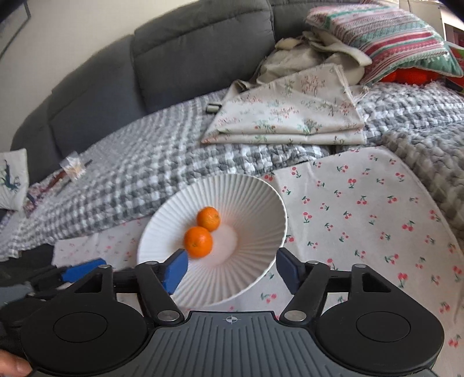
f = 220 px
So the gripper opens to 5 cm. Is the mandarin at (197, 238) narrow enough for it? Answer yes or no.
Yes
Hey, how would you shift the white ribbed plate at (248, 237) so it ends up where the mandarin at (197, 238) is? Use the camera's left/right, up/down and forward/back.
Left by 6.8 cm, down by 0.1 cm and back by 0.7 cm
